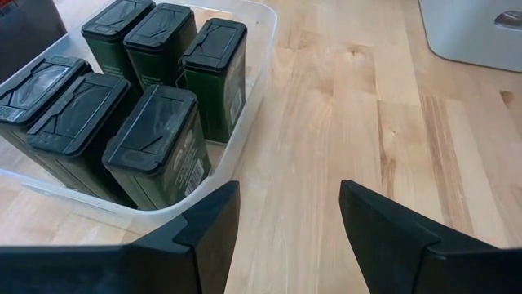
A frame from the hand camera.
Q1. how far is the lid seen at 62,133 in front of gripper along the direction its pointing
I need it in cm. Reply in plain English.
A1. Still 2.9 centimetres.

Q2. Should the hand be moved left or right to match up with the lid seen at 62,133? Reply in plain English.
A2. Left, judging by the image.

Q3. What's the image-vertical offset of the lid seen at 62,133 from the gripper's line in the wrist camera, in cm? Reply in plain English.
A3. About 1.8 centimetres up.

